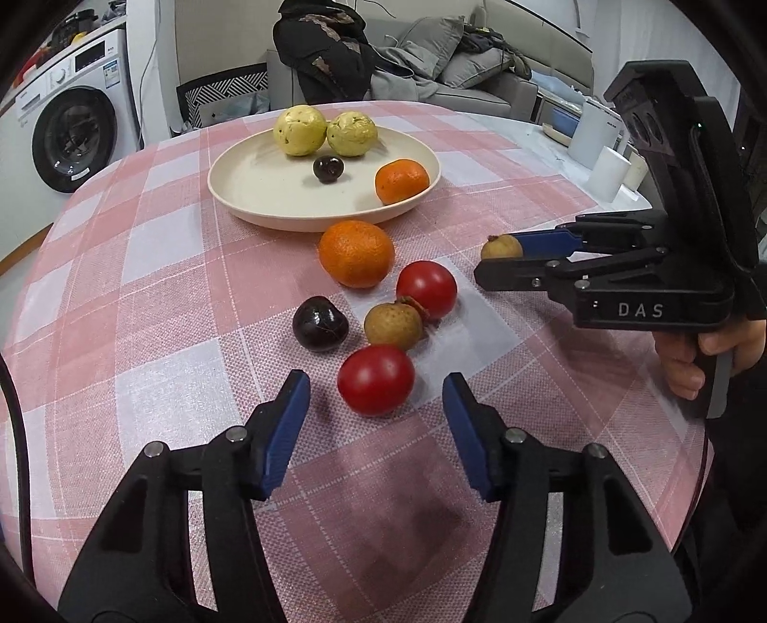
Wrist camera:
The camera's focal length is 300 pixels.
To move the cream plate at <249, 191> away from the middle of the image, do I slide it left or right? left
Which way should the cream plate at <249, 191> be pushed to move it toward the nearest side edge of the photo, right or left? left
